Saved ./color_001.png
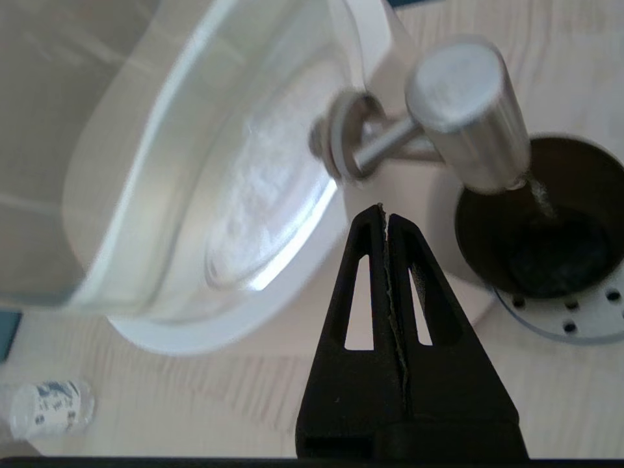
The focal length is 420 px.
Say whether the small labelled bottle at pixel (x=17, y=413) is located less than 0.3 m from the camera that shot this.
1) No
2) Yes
1) No
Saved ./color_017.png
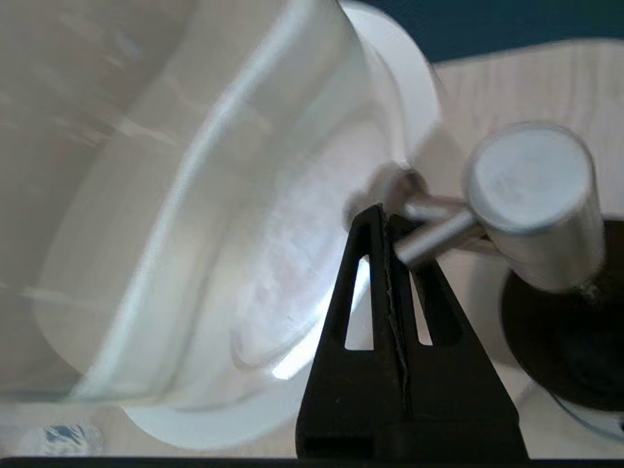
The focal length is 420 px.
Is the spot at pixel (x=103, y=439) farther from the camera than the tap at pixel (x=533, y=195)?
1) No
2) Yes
2) Yes
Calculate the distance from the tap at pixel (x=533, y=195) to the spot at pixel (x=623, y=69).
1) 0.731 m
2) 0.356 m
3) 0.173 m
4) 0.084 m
2) 0.356 m
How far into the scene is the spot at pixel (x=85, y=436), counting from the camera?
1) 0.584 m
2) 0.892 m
1) 0.584 m
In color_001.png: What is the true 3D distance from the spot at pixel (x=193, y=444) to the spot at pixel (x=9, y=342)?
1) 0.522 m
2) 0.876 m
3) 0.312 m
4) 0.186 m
1) 0.522 m
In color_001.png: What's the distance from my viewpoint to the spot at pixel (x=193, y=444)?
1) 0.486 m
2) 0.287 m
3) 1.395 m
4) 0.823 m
1) 0.486 m
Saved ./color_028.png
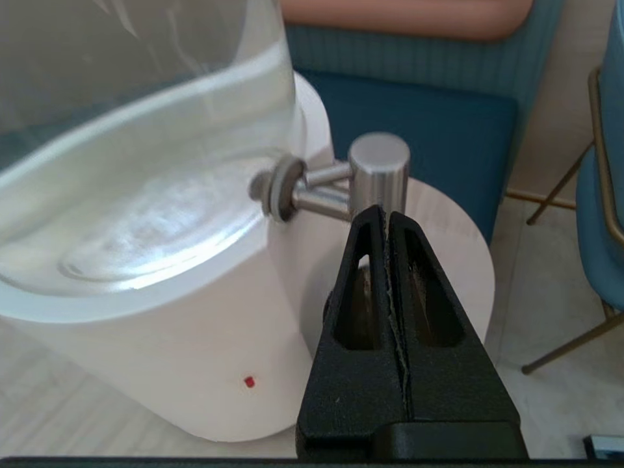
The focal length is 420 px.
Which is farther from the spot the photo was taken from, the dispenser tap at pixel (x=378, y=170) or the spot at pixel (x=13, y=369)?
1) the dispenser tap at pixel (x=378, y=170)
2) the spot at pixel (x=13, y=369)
2) the spot at pixel (x=13, y=369)
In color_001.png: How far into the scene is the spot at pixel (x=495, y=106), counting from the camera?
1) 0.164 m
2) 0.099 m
2) 0.099 m
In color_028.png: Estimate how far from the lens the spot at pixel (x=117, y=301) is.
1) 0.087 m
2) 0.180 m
2) 0.180 m
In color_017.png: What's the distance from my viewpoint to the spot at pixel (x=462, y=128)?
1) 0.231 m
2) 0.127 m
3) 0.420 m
3) 0.420 m
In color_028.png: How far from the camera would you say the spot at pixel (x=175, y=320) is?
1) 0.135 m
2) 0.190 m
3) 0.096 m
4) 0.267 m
2) 0.190 m
